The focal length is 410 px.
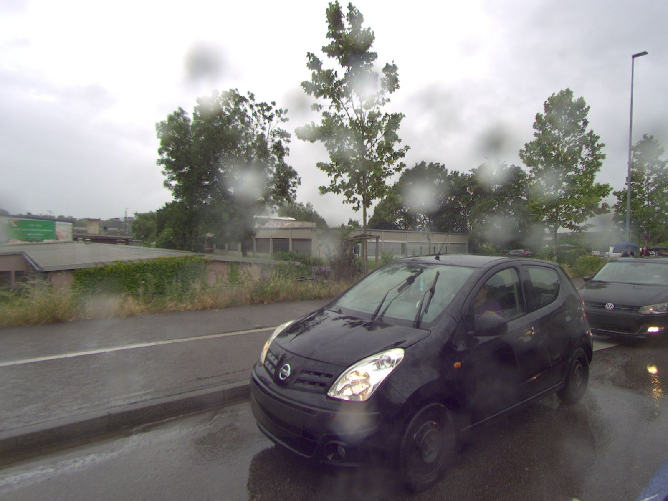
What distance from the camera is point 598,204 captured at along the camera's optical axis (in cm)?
1850

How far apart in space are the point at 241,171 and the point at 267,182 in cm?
279

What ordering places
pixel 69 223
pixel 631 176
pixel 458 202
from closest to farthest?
pixel 631 176 → pixel 69 223 → pixel 458 202

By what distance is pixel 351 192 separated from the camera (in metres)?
13.9

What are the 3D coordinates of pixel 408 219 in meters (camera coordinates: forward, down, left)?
(79.08, -5.70, -14.37)

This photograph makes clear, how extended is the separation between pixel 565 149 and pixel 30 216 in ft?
171

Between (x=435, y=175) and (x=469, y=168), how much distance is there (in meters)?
7.80

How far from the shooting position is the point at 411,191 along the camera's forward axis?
7313cm

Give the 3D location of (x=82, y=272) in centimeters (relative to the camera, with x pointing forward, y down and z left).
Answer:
(1710, 85, 1001)

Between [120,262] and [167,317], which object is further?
[120,262]

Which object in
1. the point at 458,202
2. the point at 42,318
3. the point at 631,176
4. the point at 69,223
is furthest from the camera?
the point at 458,202

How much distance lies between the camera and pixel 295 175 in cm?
3855

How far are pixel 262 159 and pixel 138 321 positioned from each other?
1228 inches

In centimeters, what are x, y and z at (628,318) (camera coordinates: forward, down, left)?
(643, 105, -473)

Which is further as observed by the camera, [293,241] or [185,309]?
[293,241]

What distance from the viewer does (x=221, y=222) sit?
33.4 m

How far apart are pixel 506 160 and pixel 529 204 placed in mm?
49487

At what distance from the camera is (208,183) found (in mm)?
33243

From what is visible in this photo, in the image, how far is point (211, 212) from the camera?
32.5 meters

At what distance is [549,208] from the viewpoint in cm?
1928

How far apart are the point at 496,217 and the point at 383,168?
53.7 m

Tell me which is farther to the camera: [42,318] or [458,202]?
[458,202]

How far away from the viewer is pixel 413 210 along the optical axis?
72.7m
